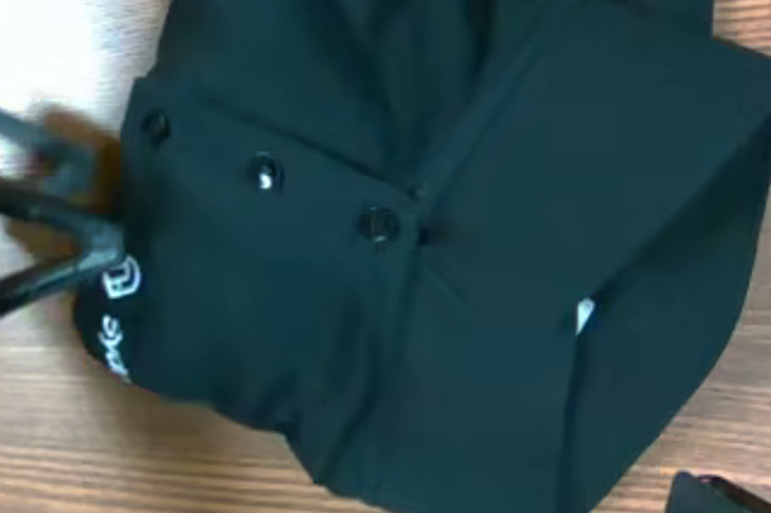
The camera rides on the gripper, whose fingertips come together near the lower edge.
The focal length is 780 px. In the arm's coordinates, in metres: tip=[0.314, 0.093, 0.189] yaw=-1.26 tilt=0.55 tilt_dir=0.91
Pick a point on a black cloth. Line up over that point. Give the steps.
Black cloth: pixel (449, 136)
Where the gripper would land: (475, 338)
Error right in the picture ≈ -0.008 m
Error up in the picture ≈ 0.066 m
Picture right, in the arm's axes = (cos(yaw), sin(yaw)) = (cos(-1.26), sin(-1.26)) = (0.306, -0.952)
Picture up, in the arm's axes = (-sin(yaw), cos(yaw)) = (0.952, 0.306)
Move = error right · picture right + error up · picture up = -0.008 · (0.306, -0.952) + 0.066 · (0.952, 0.306) = (0.060, 0.028) m
Goal = tip + move = (0.314, 0.093) + (0.060, 0.028) = (0.374, 0.121) m
Distance to move = √(0.060² + 0.028²) = 0.066 m
Already lined up (within 0.02 m)? 0.066 ≥ 0.02, so no
